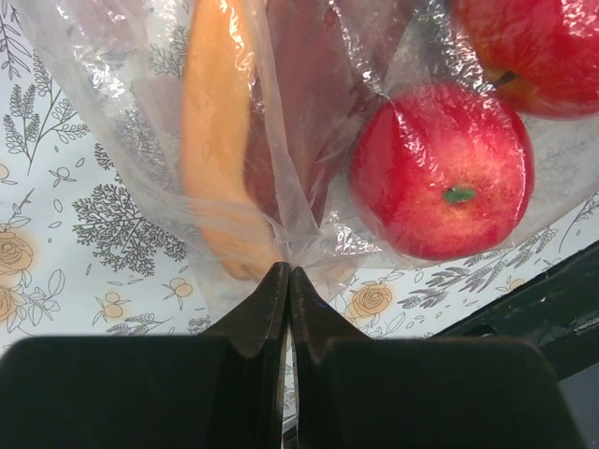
Pixel (x=183, y=289) has a depth from the camera of 0.23 metres.
Measured from the camera, pixel (x=166, y=20) is 0.16 metres away.
Looking through the camera, pixel (x=433, y=413) is about 0.03 metres away.
Pixel (x=387, y=85) is at a depth of 0.16 metres.
The distance between the lens and pixel (x=356, y=119) is 0.17 metres.
Pixel (x=95, y=51) appears at a camera distance of 0.16 metres.
